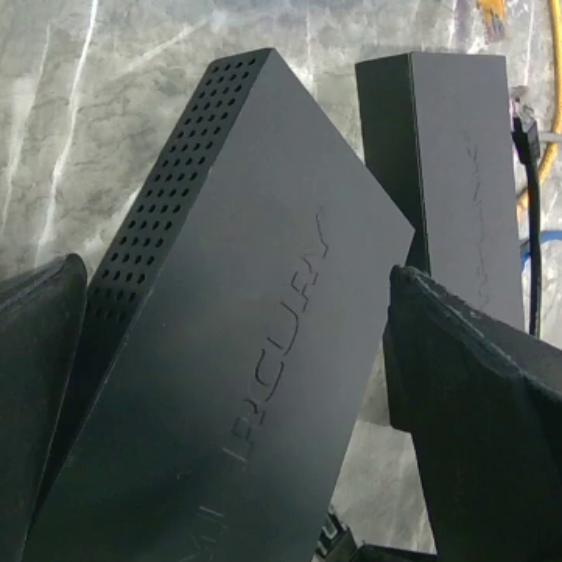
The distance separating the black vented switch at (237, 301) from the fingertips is twelve millimetres.
